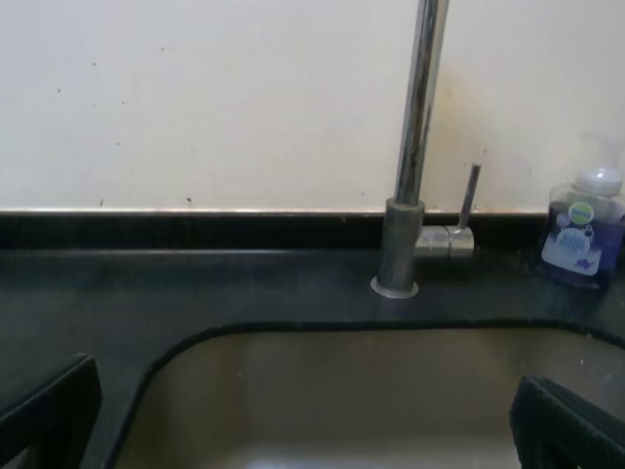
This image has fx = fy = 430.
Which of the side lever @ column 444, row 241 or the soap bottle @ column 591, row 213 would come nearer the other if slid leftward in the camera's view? The soap bottle.
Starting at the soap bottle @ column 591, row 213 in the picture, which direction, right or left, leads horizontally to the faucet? Left.
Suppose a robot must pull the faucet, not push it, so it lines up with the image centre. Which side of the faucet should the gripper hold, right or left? Left.
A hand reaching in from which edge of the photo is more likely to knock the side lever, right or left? Right.
